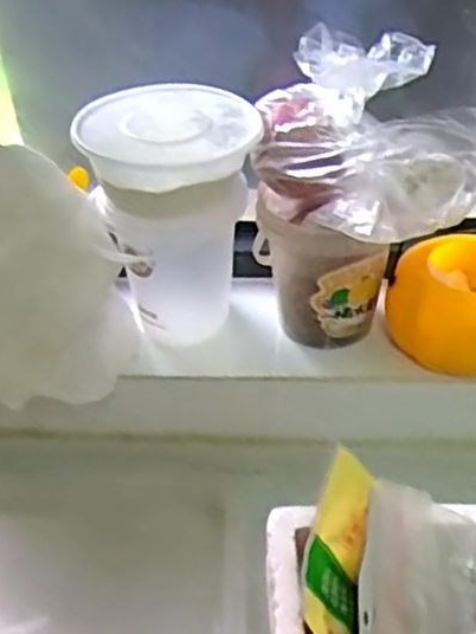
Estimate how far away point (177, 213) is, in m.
0.61
